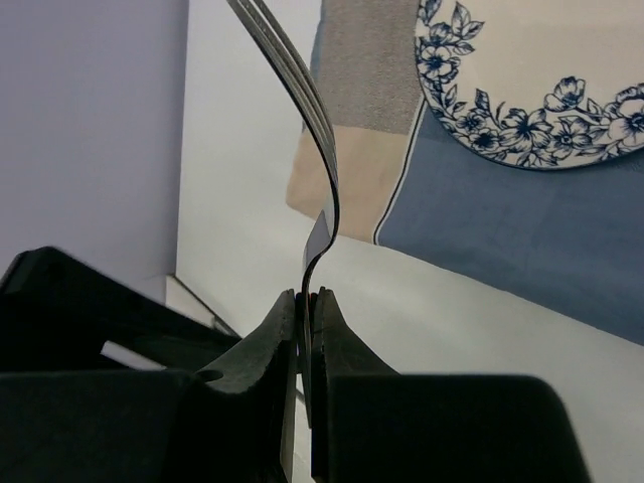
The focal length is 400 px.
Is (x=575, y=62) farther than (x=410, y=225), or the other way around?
(x=410, y=225)

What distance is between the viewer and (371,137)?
37.4 centimetres

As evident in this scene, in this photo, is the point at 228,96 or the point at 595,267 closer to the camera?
the point at 595,267

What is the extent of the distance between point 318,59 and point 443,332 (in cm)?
30.7

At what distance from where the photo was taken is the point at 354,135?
0.39 meters

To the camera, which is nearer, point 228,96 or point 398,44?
point 398,44

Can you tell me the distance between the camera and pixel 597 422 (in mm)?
280

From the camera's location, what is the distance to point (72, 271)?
0.544ft

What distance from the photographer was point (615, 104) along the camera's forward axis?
0.24 m

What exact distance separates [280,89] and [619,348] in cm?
42.2

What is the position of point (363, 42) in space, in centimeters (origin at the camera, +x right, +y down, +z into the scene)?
(3.8, -19.2, 37.7)

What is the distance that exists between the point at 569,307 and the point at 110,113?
663mm

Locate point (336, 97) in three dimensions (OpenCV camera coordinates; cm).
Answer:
(1.3, -15.0, 40.4)

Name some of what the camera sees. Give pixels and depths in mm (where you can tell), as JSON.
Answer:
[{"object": "fork", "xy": [322, 151]}, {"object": "blue-flowered plate", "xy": [533, 91], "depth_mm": 278}]

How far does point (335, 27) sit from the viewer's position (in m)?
0.40

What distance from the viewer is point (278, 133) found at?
0.50 meters

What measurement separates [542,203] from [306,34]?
1.032ft

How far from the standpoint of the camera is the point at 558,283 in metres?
0.27
